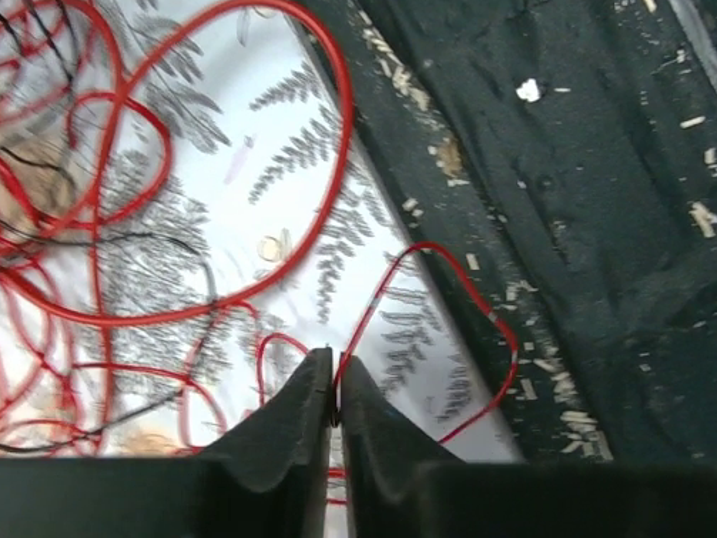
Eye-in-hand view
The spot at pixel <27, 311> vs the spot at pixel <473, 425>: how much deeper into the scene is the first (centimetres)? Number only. 3.2
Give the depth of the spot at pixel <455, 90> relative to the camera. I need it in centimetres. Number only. 16.3
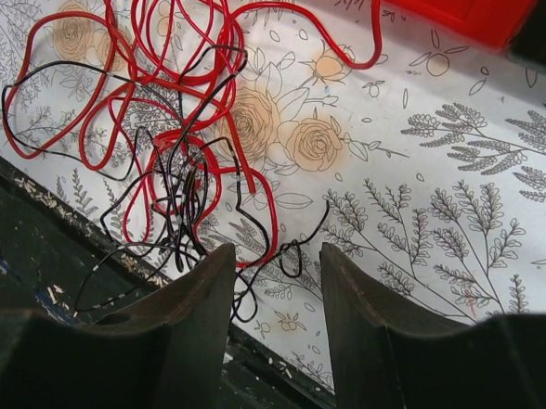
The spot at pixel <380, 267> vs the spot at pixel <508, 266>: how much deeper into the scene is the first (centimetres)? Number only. 2.3
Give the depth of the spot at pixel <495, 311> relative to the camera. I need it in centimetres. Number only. 15.5
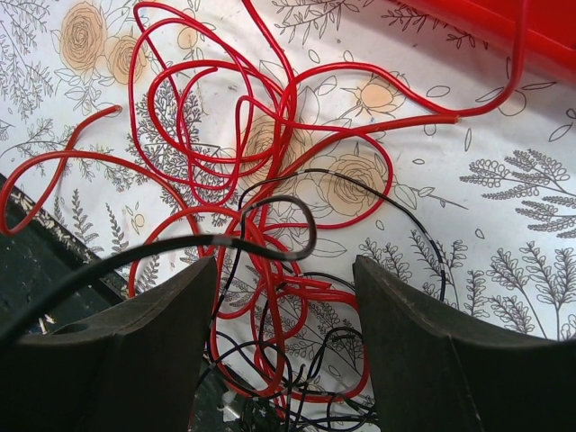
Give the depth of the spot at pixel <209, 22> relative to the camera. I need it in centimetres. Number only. 17.3
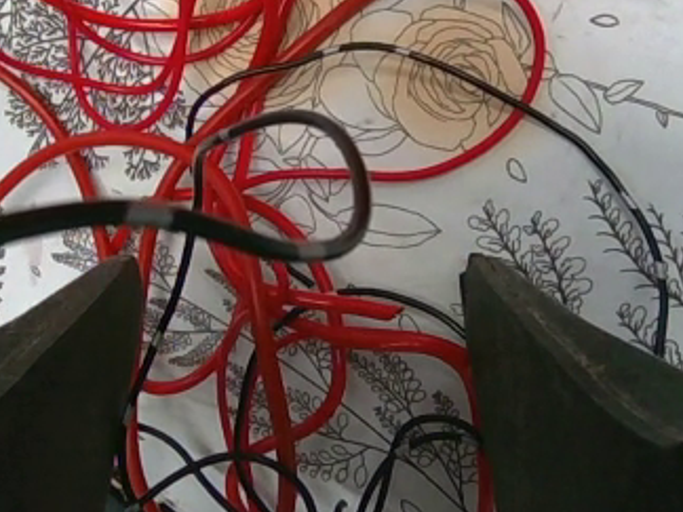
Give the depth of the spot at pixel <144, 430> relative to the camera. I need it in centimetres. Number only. 18.8
